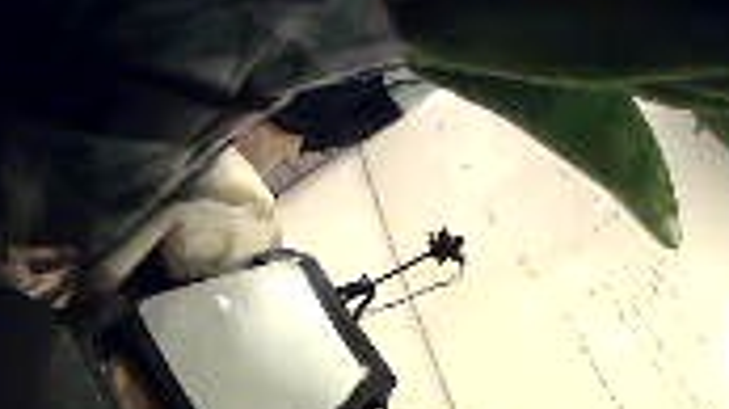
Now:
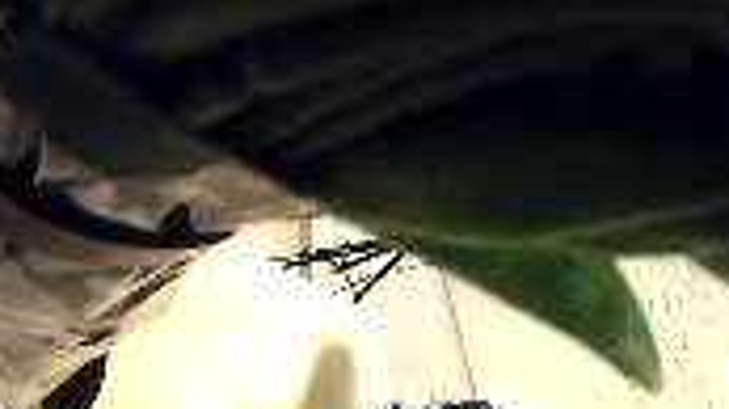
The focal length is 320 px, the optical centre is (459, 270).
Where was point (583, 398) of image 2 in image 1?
out of view
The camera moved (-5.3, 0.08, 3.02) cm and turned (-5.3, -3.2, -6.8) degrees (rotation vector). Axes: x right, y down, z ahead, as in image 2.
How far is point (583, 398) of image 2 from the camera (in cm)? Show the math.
Match in image 1: out of view, so can't triangulate
Estimated depth ≈ 100.3 cm
